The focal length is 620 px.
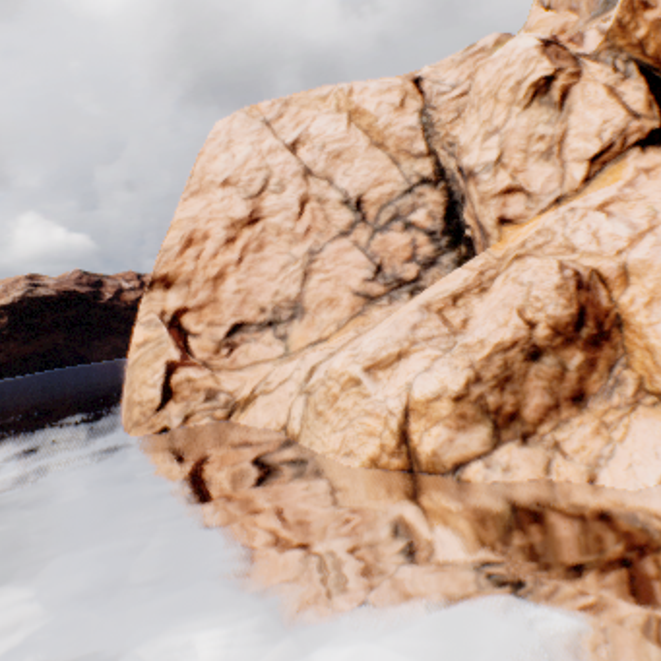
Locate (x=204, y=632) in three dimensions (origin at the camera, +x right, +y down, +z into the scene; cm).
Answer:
(-360, 808, 1819)

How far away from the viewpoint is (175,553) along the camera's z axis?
23519mm

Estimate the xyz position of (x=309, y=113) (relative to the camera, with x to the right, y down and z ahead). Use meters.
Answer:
(-2.22, -21.69, 59.27)

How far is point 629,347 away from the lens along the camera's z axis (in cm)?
2860

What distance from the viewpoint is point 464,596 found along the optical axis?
61.8 ft

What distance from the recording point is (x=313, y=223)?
55.1m

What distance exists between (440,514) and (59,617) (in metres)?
13.3

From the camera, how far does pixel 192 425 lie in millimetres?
43625

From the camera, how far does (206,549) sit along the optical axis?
77.3 feet

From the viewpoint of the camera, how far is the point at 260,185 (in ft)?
188

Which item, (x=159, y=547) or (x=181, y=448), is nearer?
(x=159, y=547)

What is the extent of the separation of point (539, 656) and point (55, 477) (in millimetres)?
27576

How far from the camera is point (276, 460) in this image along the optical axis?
110 feet

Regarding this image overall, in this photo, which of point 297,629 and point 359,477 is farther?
point 359,477

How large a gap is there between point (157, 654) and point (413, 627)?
6.68m

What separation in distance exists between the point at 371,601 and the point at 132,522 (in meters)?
12.4

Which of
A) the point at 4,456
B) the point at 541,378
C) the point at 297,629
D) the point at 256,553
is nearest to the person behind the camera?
the point at 297,629

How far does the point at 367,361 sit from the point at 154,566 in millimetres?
14768

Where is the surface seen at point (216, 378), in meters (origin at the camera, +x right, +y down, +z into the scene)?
(-8.74, 3.37, 46.59)

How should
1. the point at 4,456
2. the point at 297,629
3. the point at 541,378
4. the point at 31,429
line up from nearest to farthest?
1. the point at 297,629
2. the point at 541,378
3. the point at 4,456
4. the point at 31,429

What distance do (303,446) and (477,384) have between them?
10.9 meters

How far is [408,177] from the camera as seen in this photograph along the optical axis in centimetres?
5267

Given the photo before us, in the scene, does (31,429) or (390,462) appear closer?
(390,462)
